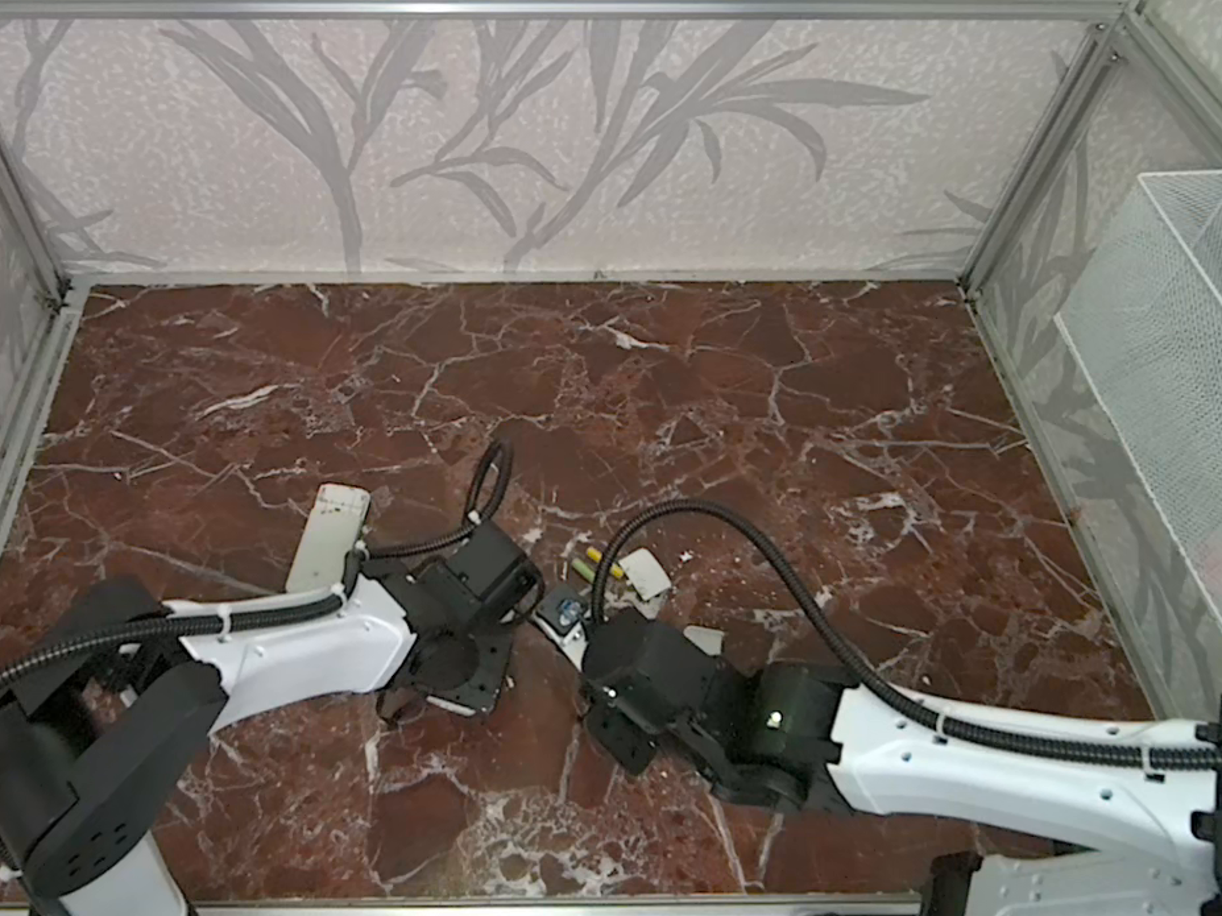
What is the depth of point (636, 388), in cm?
114.3
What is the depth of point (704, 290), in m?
1.246
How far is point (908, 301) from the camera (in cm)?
123.7
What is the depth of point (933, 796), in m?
0.537
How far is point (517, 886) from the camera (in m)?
0.801
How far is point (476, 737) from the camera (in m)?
0.880
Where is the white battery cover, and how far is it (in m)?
(642, 570), 0.985 m
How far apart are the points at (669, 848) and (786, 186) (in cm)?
76.6
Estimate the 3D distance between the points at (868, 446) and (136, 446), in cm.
82.2
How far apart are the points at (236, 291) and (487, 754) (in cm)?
66.0
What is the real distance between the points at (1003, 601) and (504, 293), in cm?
65.0
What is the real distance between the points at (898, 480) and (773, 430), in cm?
14.1
